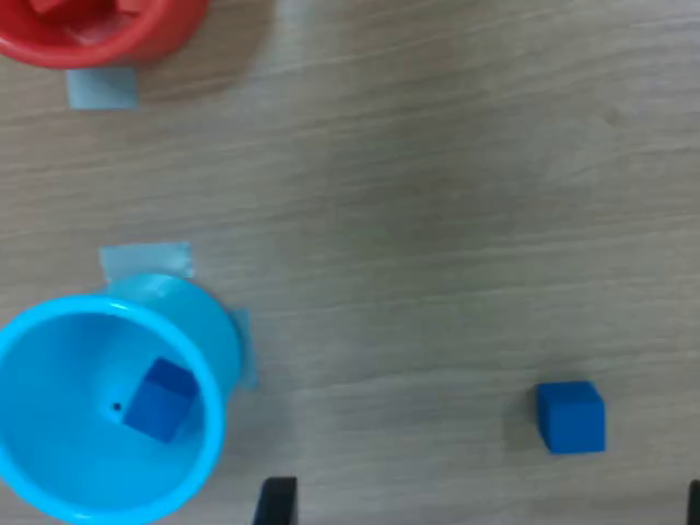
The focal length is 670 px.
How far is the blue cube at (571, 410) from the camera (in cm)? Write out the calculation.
Actual size ≈ 3.4 cm
Edges: (571, 382), (571, 453)
Size in the image = 453 - 382 = 71 px
Depth = focal length × actual size / size in the image = 670 × 3.4 / 71 = 32.1 cm
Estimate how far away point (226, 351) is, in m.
0.306
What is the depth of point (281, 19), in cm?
30.1
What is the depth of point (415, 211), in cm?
31.7
